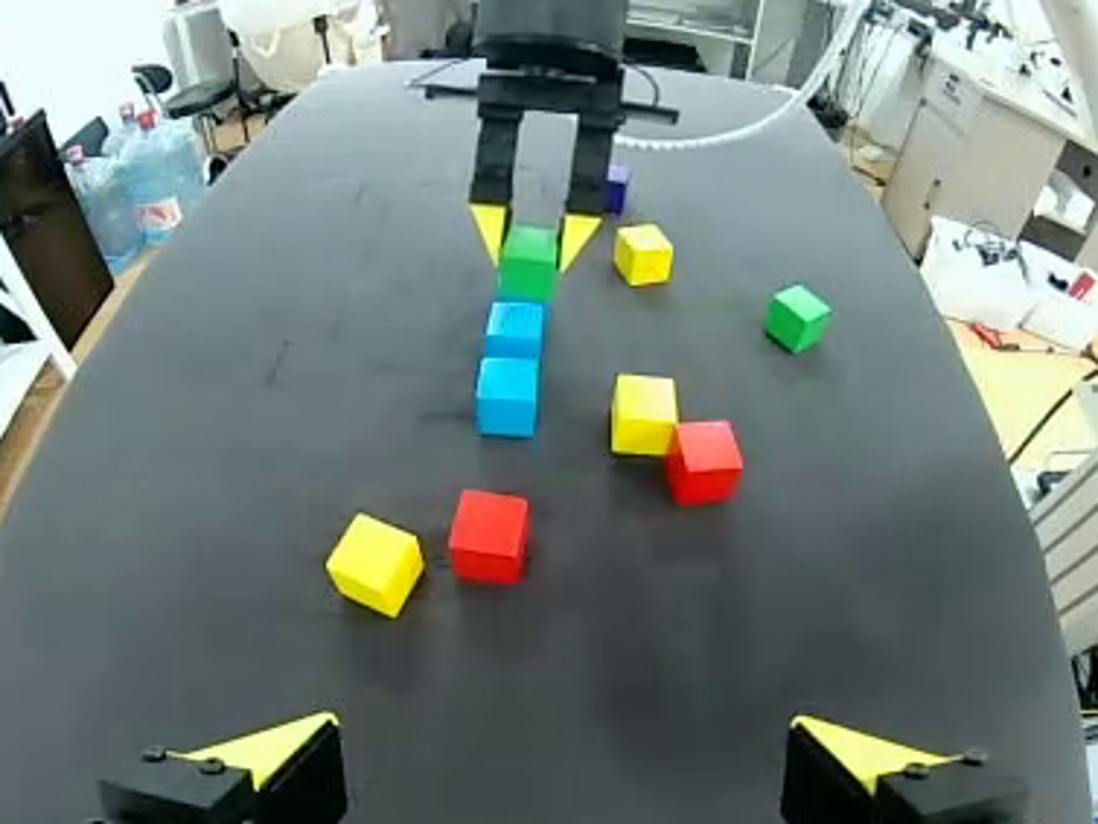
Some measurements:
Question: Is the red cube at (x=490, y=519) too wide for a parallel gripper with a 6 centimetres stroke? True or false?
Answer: false

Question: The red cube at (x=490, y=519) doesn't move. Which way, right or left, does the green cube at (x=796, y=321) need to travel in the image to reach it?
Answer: left

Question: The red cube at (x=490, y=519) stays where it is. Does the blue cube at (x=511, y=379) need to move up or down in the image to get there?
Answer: down

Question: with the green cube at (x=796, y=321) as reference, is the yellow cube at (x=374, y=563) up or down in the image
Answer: down

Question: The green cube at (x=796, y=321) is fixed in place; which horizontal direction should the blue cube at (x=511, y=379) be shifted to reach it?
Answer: right

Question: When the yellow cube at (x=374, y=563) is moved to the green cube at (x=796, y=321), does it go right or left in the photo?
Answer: right

